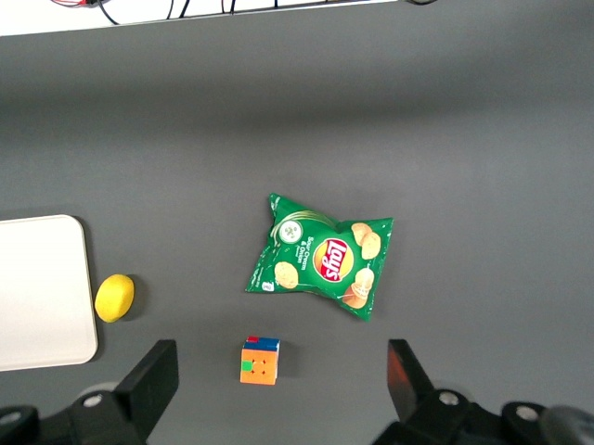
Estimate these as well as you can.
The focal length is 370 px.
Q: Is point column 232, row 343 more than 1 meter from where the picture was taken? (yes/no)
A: No.
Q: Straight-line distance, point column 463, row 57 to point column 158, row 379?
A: 0.62 meters.
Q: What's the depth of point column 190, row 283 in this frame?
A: 0.62 meters.
